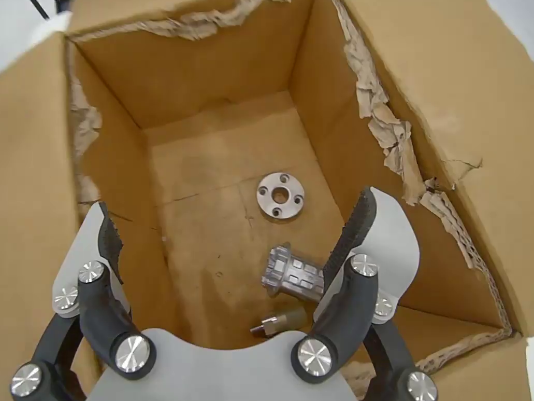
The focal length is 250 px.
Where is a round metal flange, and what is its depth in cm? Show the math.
Location: (279, 193)
Edges: (256, 195), (304, 195)
Span in the image = 304 − 256 = 48 px
Actual span ≈ 5.7 cm
Depth = focal length × actual span ÷ span in the image = 250 × 5.7 ÷ 48 = 29.7 cm
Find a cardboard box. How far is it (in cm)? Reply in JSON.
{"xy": [201, 75], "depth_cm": 28.5}
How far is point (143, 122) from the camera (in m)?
0.331
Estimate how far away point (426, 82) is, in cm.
16.4
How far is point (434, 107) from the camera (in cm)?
15.8
